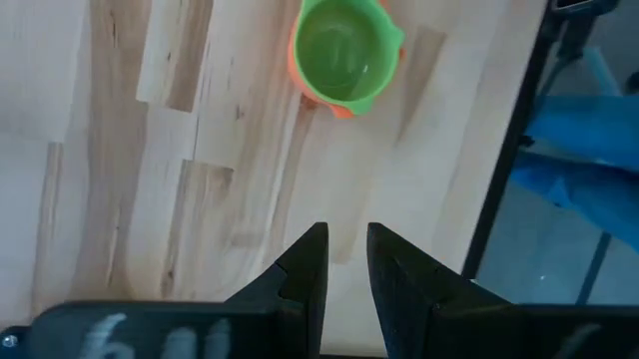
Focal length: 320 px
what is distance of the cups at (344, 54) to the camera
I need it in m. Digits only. 0.288
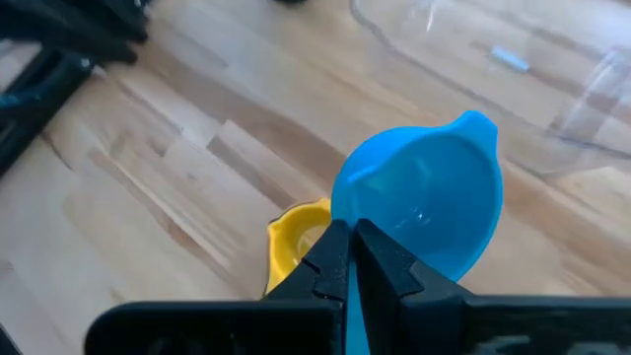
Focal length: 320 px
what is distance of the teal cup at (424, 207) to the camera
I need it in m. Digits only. 0.140
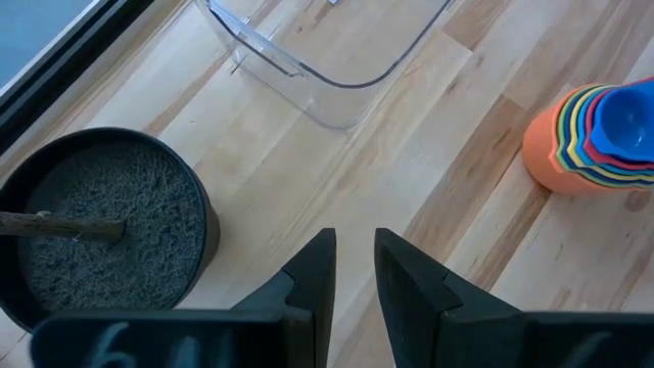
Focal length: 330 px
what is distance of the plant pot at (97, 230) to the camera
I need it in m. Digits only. 0.177
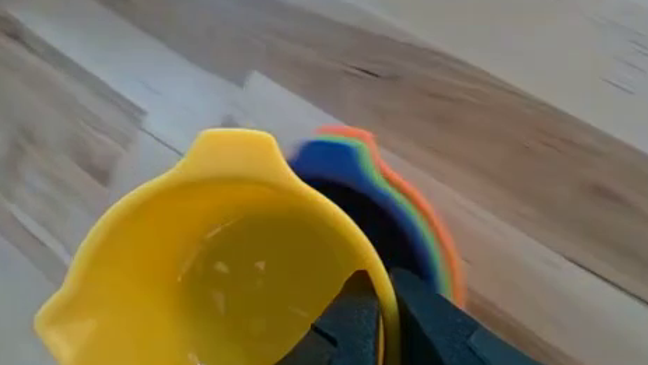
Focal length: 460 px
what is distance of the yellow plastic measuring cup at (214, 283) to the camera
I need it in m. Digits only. 0.123
